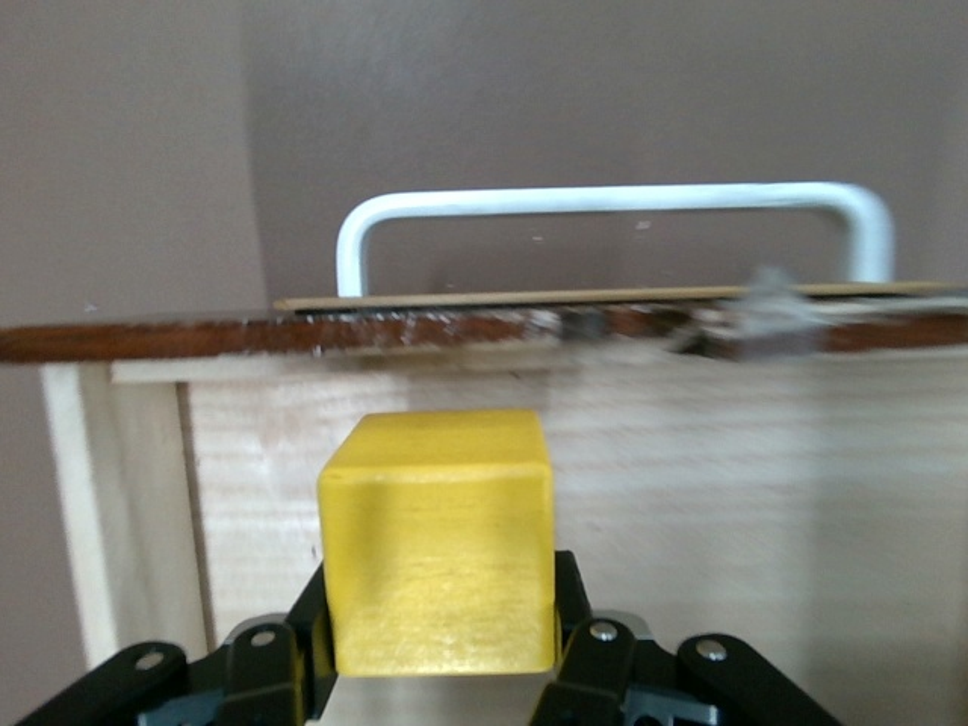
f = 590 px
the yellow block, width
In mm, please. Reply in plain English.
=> The real-world width of the yellow block is close to 47 mm.
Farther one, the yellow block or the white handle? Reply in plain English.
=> When the yellow block and the white handle are compared by camera distance, the farther is the white handle.
